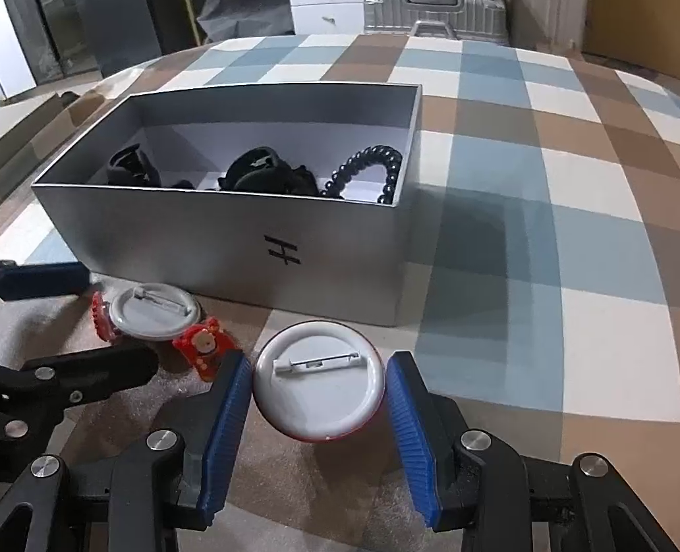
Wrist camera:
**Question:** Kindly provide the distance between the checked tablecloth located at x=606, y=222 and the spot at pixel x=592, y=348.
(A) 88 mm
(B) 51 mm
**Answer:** A

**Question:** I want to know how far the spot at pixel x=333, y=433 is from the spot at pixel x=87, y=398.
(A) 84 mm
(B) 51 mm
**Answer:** A

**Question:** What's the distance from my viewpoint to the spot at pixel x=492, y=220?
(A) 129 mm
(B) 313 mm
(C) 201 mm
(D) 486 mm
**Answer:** C

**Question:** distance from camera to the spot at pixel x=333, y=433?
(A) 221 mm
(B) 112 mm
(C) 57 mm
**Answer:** B

